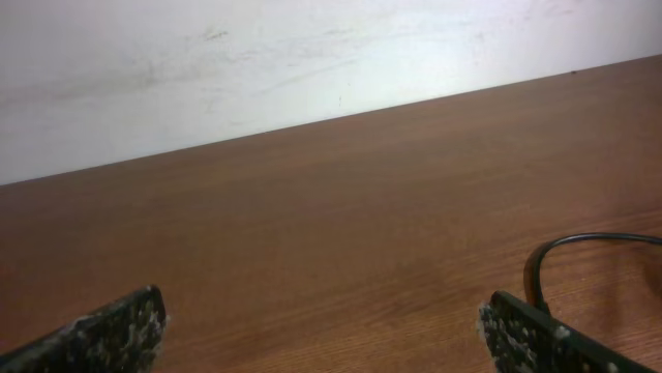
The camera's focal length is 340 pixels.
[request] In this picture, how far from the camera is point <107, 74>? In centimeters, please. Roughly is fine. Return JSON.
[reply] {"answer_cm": 51}
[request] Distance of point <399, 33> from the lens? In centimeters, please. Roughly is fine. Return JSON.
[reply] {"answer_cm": 57}
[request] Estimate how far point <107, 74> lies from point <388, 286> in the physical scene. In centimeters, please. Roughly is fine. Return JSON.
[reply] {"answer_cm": 52}
